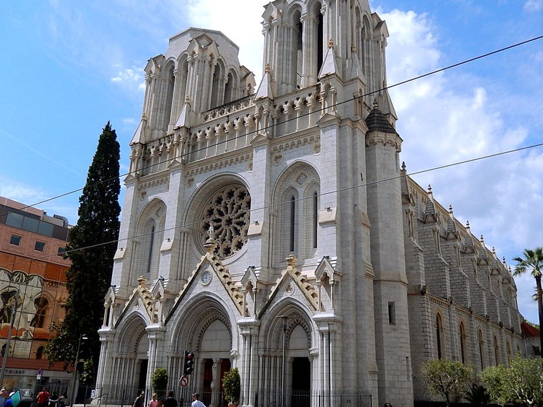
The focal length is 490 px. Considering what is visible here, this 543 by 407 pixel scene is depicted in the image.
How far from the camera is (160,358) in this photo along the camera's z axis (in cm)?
2766

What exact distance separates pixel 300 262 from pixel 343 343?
514 centimetres

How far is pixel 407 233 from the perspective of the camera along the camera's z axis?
97.1ft

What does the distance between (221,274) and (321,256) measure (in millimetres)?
5913

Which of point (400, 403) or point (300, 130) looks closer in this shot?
point (400, 403)

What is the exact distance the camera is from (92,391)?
31338 millimetres

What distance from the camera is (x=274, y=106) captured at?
3038cm

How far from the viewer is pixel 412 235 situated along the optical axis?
29.6 metres

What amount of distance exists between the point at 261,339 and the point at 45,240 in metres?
35.1

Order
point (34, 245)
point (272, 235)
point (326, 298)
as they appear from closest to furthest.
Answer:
point (326, 298) → point (272, 235) → point (34, 245)

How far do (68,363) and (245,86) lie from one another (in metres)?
25.6

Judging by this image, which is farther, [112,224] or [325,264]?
[112,224]

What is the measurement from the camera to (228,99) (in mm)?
40447

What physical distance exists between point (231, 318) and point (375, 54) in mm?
20094

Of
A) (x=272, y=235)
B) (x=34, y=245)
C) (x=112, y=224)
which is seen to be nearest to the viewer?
(x=272, y=235)

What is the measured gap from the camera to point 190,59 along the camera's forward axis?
3748cm

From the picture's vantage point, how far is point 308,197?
27536mm

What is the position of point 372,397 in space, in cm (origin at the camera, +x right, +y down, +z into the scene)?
(463, 886, 2216)

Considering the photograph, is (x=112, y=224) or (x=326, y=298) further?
(x=112, y=224)

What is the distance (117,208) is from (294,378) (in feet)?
68.4

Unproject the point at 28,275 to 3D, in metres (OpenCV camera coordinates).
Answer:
(-23.62, 6.99, 48.14)

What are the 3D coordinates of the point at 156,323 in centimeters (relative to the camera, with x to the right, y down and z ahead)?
(-666, 697, 2846)

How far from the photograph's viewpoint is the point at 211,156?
106 feet
